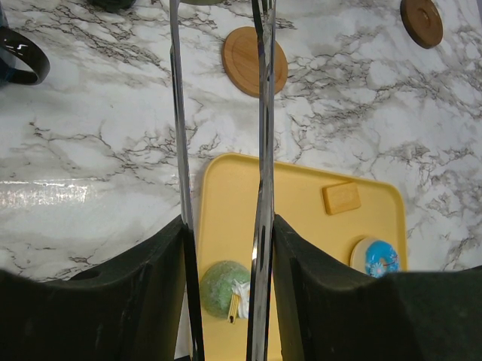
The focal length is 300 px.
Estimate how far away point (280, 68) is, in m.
0.372
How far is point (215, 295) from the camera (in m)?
0.269
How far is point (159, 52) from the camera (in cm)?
31.1
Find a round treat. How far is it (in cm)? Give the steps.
Location: (216, 283)
Opposite edges: (206, 310), (236, 263)
Apparent size = sqrt((236 - 206)^2 + (310 - 263)^2) = 56 px
Physical size: about 5.2 cm
Depth = focal length * physical size / apparent size = 300 * 5.2 / 56 = 27.9 cm
